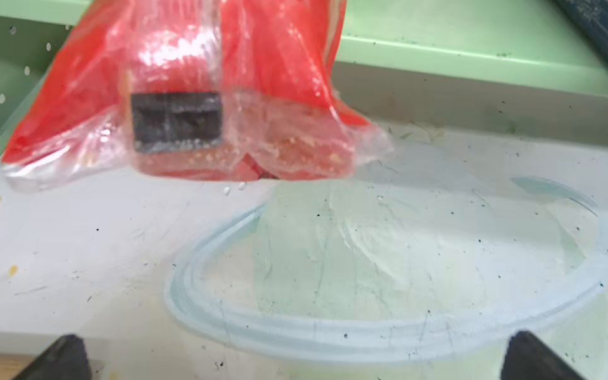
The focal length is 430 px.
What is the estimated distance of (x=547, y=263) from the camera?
261 mm

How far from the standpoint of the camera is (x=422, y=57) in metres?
0.154

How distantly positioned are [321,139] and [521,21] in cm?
14.3

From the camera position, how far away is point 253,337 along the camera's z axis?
0.699ft

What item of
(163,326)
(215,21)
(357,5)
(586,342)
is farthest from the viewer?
(586,342)

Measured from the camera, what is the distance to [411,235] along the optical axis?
0.262 m

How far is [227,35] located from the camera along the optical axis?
79mm

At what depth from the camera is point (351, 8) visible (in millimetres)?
164

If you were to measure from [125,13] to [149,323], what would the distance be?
16.3cm

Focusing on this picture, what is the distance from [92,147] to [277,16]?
43 millimetres

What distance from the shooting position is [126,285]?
22.0 centimetres

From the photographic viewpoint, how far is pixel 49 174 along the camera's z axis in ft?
0.271

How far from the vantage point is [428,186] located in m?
0.288

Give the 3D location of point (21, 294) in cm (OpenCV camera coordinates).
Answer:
(-13.4, 4.5, 21.0)

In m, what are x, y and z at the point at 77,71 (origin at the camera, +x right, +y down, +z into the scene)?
(-0.044, -0.021, 0.079)

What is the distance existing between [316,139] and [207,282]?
162 mm

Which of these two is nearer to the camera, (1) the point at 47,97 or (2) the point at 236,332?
(1) the point at 47,97

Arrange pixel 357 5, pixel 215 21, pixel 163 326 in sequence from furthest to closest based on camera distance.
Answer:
pixel 163 326 > pixel 357 5 > pixel 215 21

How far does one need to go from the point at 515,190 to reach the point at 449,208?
0.055m

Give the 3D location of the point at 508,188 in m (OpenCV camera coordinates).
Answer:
(0.139, -0.003, 0.296)

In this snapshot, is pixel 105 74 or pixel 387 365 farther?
pixel 387 365

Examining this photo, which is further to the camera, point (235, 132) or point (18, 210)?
point (18, 210)
